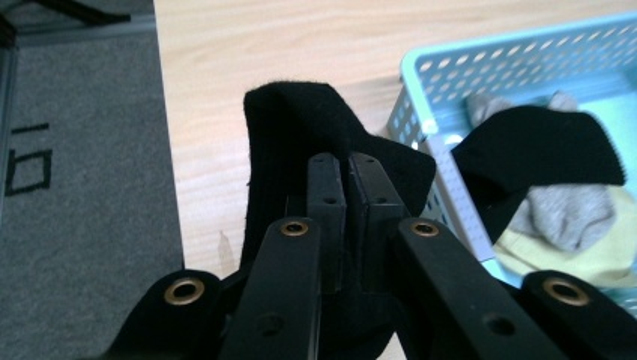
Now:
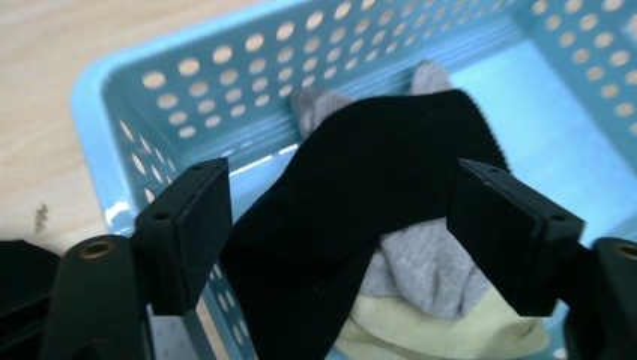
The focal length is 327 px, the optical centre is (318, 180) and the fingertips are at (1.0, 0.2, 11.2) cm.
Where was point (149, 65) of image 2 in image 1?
[431, 57]
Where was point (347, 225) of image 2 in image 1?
[514, 173]
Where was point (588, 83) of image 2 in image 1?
out of view
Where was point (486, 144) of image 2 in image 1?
[605, 147]
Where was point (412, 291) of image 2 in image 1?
[546, 227]
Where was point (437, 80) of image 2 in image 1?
[569, 105]
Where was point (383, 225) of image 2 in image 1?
[535, 180]
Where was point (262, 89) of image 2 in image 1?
[458, 88]
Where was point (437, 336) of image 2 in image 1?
[557, 264]
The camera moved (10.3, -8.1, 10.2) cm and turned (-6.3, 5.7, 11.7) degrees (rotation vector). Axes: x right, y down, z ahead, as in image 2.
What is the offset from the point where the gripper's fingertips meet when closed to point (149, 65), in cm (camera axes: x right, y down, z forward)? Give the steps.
Match in image 1: (431, 57)
Lens distortion: small
Corrected for the turn = (431, 57) rotated by (6.3, -5.7, -11.7) degrees = (369, 0)
Parallax in x = 369 - 149 = 220 px
Pixels from centre = 369 - 318 = 51 px
Depth = (focal length × move right - pixels from centre × move ahead) / parallax = (327 × 10.3 - 51 × 10.2) / 220 = (3368.1 - 520.2) / 220 = 2847.9 / 220 = 12.9 cm
Right of the camera = (x - centre x) × depth / focal length = (149 - 318) × 12.9 / 327 = -6.7 cm
Down from the camera = (y - centre y) × depth / focal length = (65 - 180) × 12.9 / 327 = -4.5 cm
From the fingertips = (right, down, depth) - fingertips = (-6.7, -4.5, 12.9) - (1.0, 0.2, 11.2) = (-7.7, -4.7, 1.7) cm
Between the fingers? no
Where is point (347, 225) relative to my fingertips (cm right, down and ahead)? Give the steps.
Match in image 1: (514, 173)
Lens distortion: small
Corrected for the turn = (514, 173) rotated by (6.3, -5.7, -11.7) degrees = (466, 103)
Parallax in y = 103 - 225 = -122 px
Pixels from centre = 103 - 180 = -77 px
Depth = (focal length × move down - pixels from centre × move ahead) / parallax = (327 × (-8.1) - (-77) × 10.2) / (-122) = (-2648.7 - (-785.4)) / (-122) = -1863.3 / (-122) = 15.3 cm
Right of the camera = (x - centre x) × depth / focal length = (347 - 318) × 15.3 / 327 = 1.4 cm
Down from the camera = (y - centre y) × depth / focal length = (225 - 180) × 15.3 / 327 = 2.1 cm
From the fingertips = (right, down, depth) - fingertips = (1.4, 2.1, 15.3) - (1.0, 0.2, 11.2) = (0.4, 1.9, 4.1) cm
Between the fingers? no
